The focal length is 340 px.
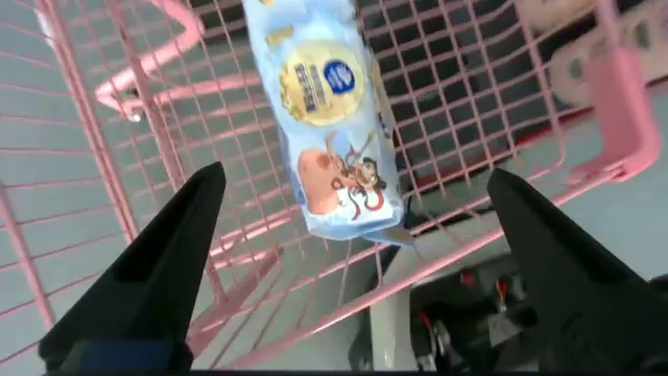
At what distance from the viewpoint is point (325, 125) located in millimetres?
230

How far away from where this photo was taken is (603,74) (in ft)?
0.747

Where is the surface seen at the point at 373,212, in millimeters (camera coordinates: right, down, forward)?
(29, 11, 235)

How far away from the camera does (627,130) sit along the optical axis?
0.224 metres

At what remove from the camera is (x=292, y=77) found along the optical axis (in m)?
0.236

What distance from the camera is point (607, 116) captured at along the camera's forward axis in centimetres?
23.2

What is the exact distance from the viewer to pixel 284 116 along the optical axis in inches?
9.42

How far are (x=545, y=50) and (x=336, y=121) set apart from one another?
36.7 cm

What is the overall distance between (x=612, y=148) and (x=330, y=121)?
0.640 ft

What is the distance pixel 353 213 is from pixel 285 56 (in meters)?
0.117

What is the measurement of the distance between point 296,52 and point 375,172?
0.098 m

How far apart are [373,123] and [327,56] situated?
0.055 m

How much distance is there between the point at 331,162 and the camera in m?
0.230

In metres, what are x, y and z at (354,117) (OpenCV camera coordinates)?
(0.016, -0.052, 0.229)

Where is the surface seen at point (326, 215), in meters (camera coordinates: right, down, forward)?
(-0.003, 0.013, 0.236)

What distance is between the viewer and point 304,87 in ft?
0.770

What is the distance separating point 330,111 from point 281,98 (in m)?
0.037

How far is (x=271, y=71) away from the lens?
0.787ft
